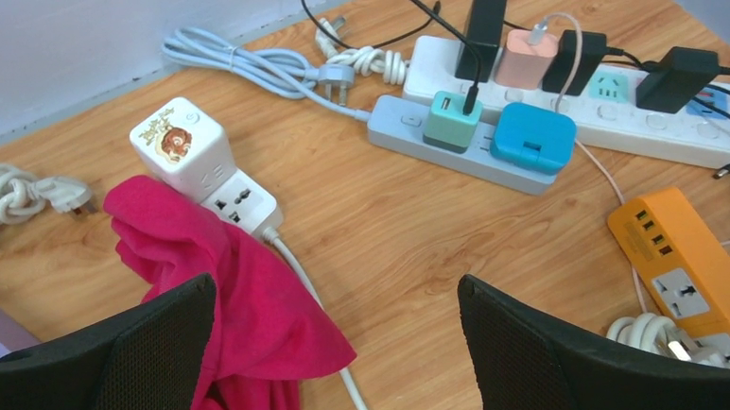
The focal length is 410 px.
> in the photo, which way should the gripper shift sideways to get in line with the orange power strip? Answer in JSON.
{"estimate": "right"}
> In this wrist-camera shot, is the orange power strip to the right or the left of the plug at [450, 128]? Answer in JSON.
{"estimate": "right"}
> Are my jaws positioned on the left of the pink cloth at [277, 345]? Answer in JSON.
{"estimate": false}
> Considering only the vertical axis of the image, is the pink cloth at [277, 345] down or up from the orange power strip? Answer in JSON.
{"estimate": "down"}
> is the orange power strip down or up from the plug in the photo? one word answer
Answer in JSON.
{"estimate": "down"}
